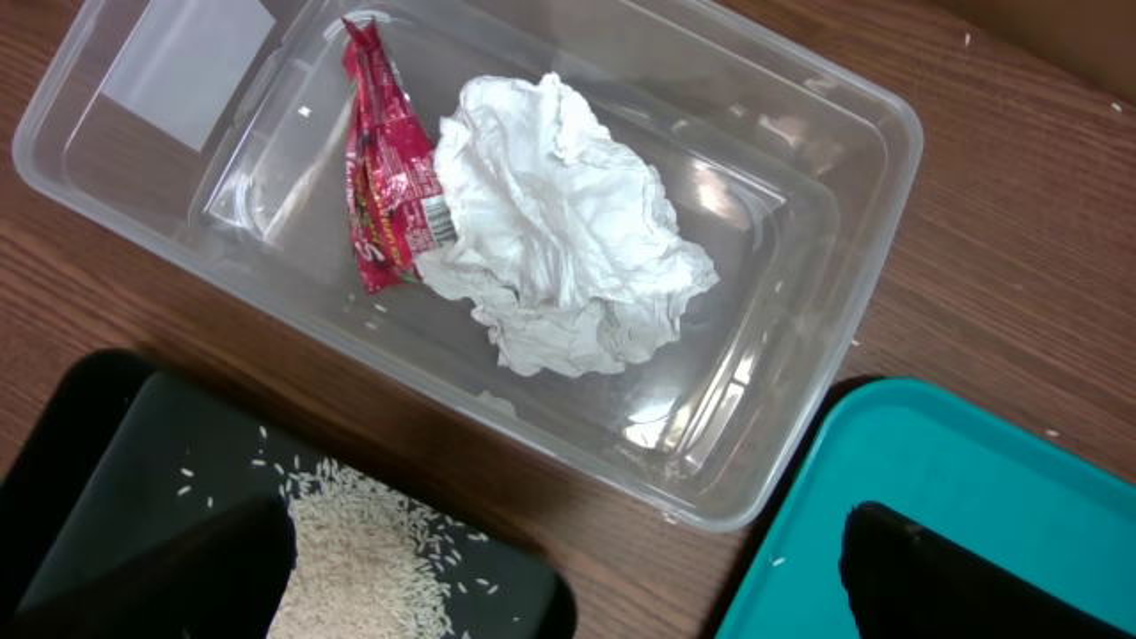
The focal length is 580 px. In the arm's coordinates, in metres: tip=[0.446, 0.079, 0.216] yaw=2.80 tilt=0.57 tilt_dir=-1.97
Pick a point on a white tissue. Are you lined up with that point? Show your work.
White tissue: pixel (577, 272)
Where the gripper would land: (553, 431)
Gap right in the picture ≈ 0.011 m
Gap up in the picture ≈ 0.080 m
Picture right, in the arm's axes = (cos(yaw), sin(yaw)) = (cos(2.80), sin(2.80)) = (-0.942, 0.335)
Picture up, in the arm's axes = (-sin(yaw), cos(yaw)) = (-0.335, -0.942)
Move = gap right × picture right + gap up × picture up = 0.011 × (-0.942, 0.335) + 0.080 × (-0.335, -0.942) = (-0.037, -0.072) m
Goal = tip + move = (0.446, 0.079) + (-0.037, -0.072) = (0.409, 0.007) m
Distance to move = √((-0.037)² + (-0.072)²) = 0.081 m
Lined up (within 0.02 m)? 0.081 ≥ 0.02, so no
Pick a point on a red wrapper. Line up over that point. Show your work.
Red wrapper: pixel (396, 205)
Where the gripper would land: (553, 431)
Gap right in the picture ≈ -0.083 m
Gap up in the picture ≈ 0.116 m
Picture right, in the arm's axes = (cos(yaw), sin(yaw)) = (cos(2.80), sin(2.80)) = (-0.942, 0.335)
Picture up, in the arm's axes = (-sin(yaw), cos(yaw)) = (-0.335, -0.942)
Move = gap right × picture right + gap up × picture up = -0.083 × (-0.942, 0.335) + 0.116 × (-0.335, -0.942) = (0.039, -0.137) m
Goal = tip + move = (0.446, 0.079) + (0.039, -0.137) = (0.485, -0.058) m
Distance to move = √(0.039² + (-0.137)²) = 0.142 m
Already lined up (within 0.02 m)? 0.142 ≥ 0.02, so no
